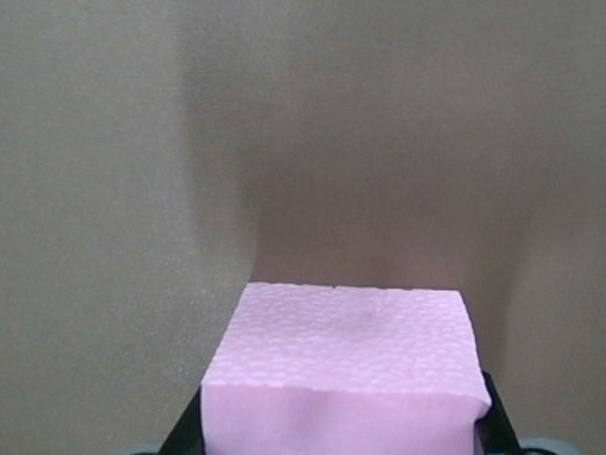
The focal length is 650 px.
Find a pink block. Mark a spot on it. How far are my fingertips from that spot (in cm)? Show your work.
Where the fingertips would meet: pixel (349, 401), depth ≈ 16.4 cm
Pink block: pixel (344, 397), depth ≈ 11.8 cm
Forward = object depth - fingertip depth = 11.8 - 16.4 = -4.6 cm
Right of the fingertips ≈ 0.2 cm
Down from the fingertips ≈ -1.7 cm
Total distance = √(forward² + right² + down²) = √((-4.6)² + 0.2² + (-1.7)²) = 4.9 cm
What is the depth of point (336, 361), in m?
0.131
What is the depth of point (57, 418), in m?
0.185
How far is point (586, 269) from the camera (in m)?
0.187
